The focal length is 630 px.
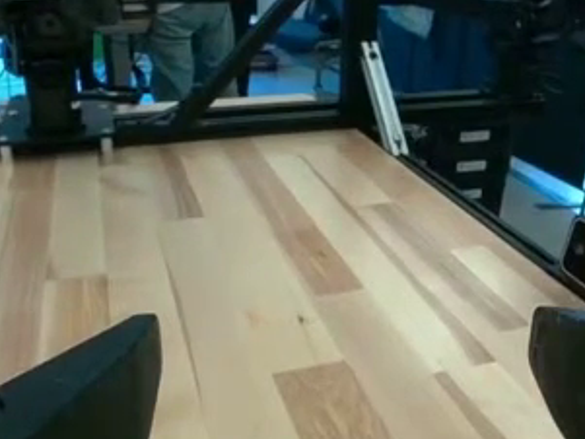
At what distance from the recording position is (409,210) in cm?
58.3

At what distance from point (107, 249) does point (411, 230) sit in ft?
0.840

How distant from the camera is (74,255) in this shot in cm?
50.0

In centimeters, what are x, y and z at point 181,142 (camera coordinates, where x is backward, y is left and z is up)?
(-75.7, 13.3, 9.2)

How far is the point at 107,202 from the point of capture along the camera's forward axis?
0.595 m

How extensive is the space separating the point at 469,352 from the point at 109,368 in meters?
0.342

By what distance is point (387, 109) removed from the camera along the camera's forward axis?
2.440 feet

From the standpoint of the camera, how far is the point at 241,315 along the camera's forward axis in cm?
42.6

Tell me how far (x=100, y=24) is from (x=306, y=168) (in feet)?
0.850

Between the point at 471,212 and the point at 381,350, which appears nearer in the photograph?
the point at 381,350

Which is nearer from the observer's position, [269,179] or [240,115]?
[269,179]

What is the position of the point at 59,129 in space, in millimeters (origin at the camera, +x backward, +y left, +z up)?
(-718, 267, 103)

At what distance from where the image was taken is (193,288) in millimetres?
457

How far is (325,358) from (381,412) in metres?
0.055

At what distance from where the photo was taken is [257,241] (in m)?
0.527

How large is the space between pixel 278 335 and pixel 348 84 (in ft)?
1.546

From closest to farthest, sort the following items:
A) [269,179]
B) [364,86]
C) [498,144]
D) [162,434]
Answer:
[162,434]
[269,179]
[364,86]
[498,144]

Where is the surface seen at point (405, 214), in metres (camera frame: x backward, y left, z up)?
(-0.578, -0.103, 0.004)

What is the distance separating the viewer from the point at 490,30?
85.9 cm

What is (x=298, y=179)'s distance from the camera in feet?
2.145

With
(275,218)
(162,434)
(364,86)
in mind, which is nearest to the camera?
(162,434)

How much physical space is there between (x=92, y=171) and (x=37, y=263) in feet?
0.666
